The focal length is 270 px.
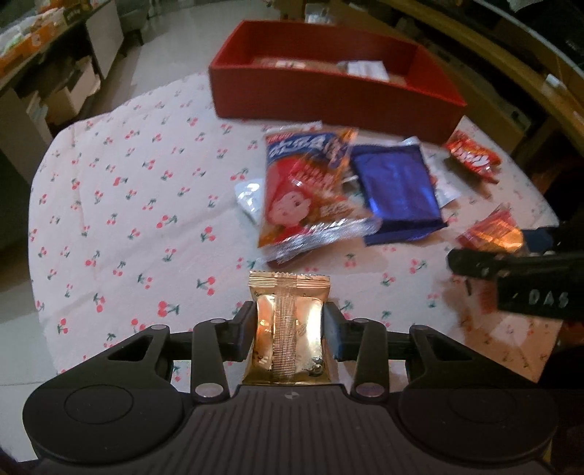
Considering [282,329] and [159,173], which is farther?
[159,173]

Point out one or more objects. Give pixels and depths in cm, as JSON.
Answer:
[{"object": "gold foil packet", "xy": [288, 329], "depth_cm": 14.4}, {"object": "worktop", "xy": [110, 205], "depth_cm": 21.8}]

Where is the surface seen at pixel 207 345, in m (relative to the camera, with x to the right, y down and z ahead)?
(-0.028, 0.032, 0.082)

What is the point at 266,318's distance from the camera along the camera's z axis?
14.8cm

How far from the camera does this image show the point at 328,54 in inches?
13.93

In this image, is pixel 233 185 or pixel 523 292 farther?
pixel 233 185

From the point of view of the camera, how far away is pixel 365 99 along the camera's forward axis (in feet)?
0.820

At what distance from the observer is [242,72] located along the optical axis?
0.225 meters

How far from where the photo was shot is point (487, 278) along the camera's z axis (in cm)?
13.0

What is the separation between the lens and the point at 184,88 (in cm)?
30.9

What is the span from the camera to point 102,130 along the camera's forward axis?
26.2cm

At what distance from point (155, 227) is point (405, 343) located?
20.5 cm

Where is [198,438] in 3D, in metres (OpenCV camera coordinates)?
(-0.019, 0.038, 0.043)

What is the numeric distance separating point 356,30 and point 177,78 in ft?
2.721

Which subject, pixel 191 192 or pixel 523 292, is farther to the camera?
pixel 191 192

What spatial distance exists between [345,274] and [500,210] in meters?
0.134

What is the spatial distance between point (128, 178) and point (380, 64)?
1.243ft

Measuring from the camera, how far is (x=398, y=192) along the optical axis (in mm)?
223
